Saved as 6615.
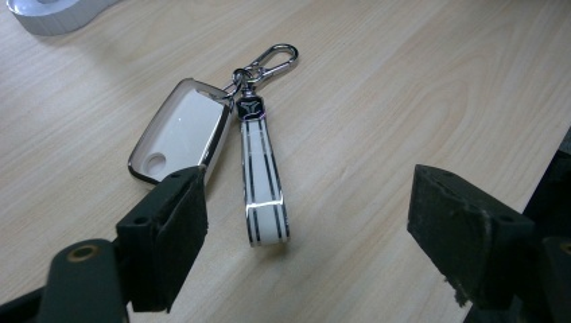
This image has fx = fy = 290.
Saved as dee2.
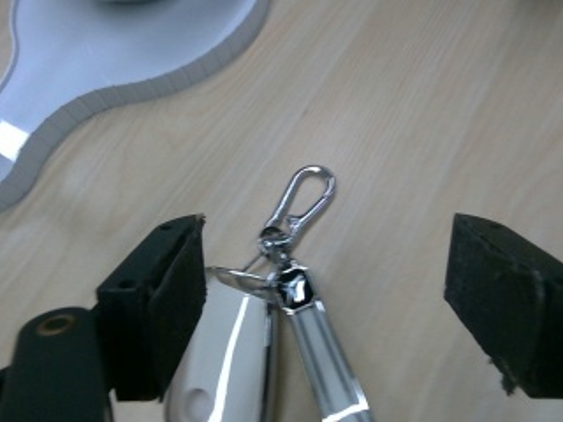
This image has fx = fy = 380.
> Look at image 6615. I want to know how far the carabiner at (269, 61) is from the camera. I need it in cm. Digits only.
20
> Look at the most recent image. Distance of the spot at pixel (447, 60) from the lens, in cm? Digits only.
21
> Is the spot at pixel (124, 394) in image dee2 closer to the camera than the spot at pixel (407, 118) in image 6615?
Yes
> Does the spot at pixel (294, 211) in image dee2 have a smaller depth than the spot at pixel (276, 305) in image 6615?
No
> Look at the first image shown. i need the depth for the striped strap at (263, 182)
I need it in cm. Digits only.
14
